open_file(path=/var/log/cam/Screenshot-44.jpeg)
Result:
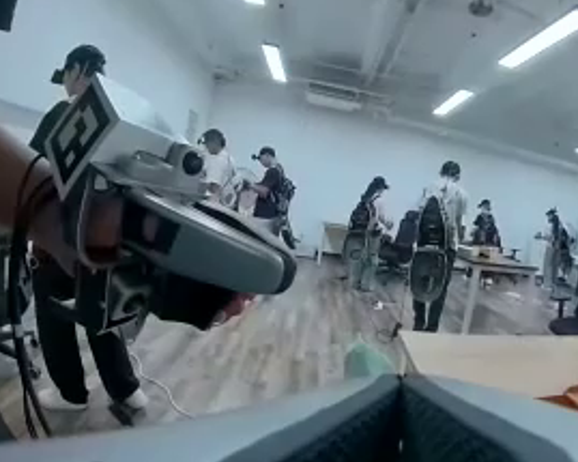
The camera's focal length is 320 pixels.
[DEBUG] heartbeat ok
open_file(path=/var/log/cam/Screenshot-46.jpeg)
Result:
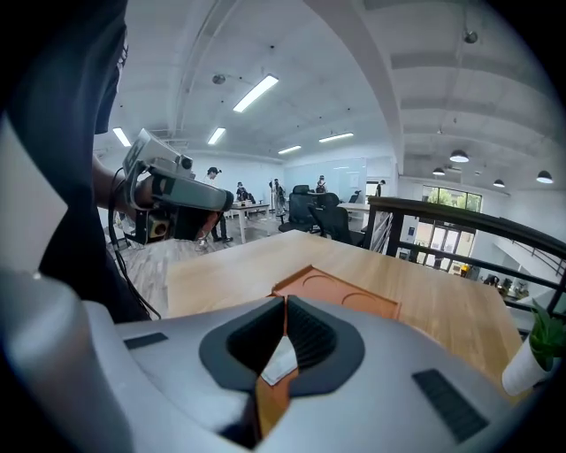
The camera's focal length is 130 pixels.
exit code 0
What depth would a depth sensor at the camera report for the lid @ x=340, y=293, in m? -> 0.27
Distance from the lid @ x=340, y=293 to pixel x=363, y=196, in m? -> 5.45
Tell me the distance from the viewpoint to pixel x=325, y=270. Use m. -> 0.48
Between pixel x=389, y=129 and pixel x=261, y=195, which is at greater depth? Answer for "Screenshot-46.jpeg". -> pixel x=261, y=195
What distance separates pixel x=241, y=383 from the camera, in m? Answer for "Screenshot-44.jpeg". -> 1.96
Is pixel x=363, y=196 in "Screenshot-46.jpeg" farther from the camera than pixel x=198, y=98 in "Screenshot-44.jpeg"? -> no
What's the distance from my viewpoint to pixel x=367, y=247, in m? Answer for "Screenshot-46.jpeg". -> 0.76
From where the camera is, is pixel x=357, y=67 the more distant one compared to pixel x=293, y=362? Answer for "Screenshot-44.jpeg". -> yes
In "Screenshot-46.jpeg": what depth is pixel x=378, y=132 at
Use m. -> 3.59
